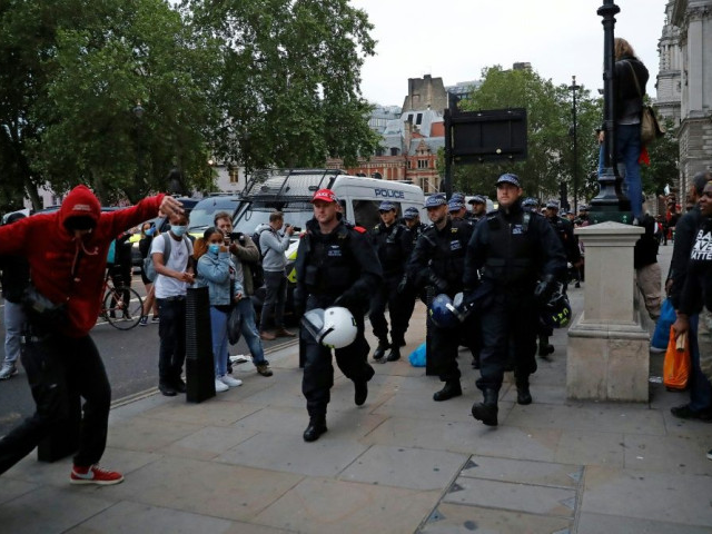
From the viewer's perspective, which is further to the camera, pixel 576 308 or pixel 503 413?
pixel 576 308

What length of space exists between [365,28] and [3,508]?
41.5m

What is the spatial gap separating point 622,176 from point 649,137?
55cm

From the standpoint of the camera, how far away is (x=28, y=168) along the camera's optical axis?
125 feet

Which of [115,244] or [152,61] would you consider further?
[152,61]

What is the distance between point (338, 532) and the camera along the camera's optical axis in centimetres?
355

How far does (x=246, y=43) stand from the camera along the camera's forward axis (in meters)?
40.2

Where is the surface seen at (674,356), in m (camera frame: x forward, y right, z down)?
(5.91, 2.84, 0.80)

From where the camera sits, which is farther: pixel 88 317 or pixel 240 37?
pixel 240 37

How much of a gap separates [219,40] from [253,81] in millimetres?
3096

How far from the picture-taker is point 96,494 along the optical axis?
4186 mm

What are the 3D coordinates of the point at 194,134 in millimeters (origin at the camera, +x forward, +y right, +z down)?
(37156, -8941, -7351)

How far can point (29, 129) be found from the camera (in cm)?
3762

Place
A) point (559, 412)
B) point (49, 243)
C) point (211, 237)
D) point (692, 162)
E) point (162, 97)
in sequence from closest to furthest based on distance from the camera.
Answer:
point (49, 243) → point (559, 412) → point (211, 237) → point (162, 97) → point (692, 162)

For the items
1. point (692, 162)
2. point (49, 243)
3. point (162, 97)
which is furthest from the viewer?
point (692, 162)

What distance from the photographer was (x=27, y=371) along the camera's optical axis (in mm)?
4064

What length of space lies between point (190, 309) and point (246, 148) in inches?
1409

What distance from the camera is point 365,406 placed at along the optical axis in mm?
6062

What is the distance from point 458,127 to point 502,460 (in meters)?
8.29

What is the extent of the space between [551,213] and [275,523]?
9.62 meters

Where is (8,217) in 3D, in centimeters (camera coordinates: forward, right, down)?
(1666, -857, -122)

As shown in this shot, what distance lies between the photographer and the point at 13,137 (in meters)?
37.0

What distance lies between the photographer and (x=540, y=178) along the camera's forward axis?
64342mm
